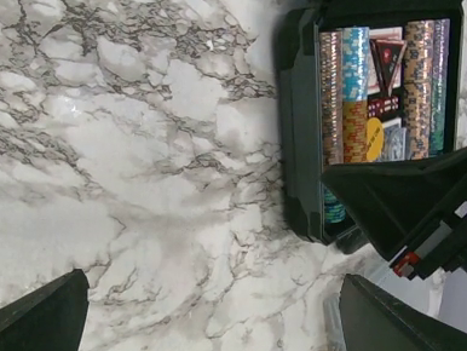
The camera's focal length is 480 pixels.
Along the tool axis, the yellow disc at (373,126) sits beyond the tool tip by 338 mm.
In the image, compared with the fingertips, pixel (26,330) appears lower.
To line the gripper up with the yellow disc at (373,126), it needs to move 161 mm right.
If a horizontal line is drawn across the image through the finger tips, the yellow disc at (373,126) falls above it.
